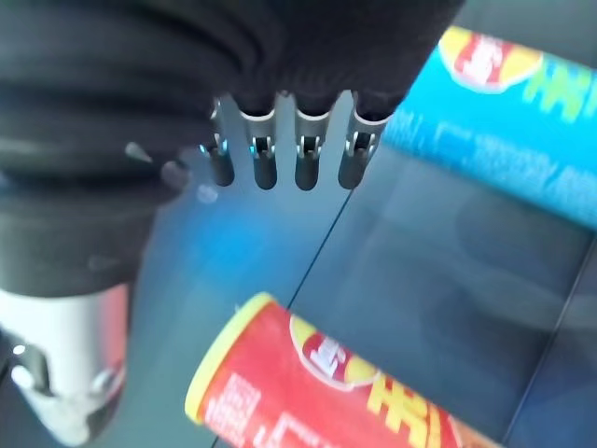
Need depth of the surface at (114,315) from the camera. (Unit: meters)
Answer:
Roughly 0.089 meters from the viewpoint.
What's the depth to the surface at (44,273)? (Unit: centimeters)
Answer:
About 7.1 centimeters from the camera.
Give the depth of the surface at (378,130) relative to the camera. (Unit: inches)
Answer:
4.9 inches from the camera.
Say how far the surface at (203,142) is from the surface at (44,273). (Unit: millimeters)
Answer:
It comes to 49 millimeters.
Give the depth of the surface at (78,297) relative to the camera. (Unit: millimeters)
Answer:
It's 78 millimeters away.
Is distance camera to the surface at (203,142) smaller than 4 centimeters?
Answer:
No.
